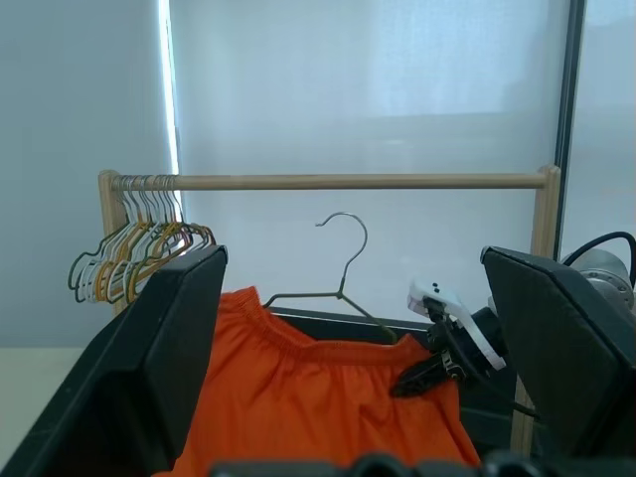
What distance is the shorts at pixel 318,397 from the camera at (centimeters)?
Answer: 38.9 cm.
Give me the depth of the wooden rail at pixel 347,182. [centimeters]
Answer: 64.8 cm.
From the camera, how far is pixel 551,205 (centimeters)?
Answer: 55.6 cm.
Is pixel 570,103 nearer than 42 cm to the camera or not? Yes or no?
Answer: No.
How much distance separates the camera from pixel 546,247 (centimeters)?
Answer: 57.2 cm.
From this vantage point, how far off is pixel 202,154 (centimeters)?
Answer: 95.8 cm.
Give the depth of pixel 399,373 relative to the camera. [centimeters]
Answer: 40.5 cm.
